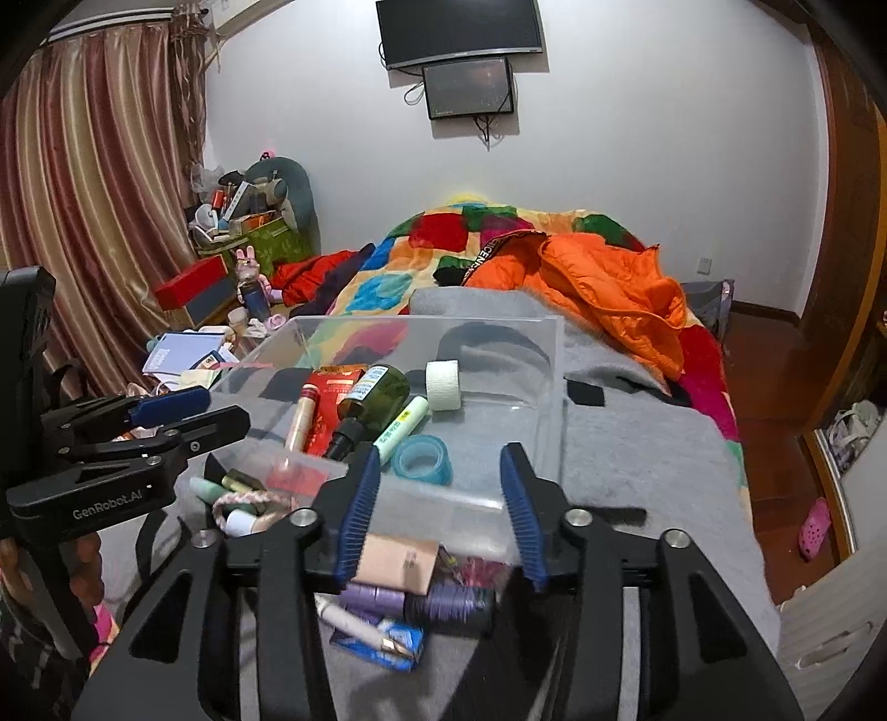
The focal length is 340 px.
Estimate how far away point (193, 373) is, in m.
0.739
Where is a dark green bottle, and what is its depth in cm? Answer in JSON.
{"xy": [377, 391], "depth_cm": 26.1}
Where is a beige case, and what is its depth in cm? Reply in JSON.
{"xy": [397, 563], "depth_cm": 15.4}
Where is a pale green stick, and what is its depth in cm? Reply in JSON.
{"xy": [402, 425], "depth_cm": 25.7}
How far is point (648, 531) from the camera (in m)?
0.163
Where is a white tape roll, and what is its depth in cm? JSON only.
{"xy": [444, 377], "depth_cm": 26.6}
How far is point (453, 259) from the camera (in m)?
0.779
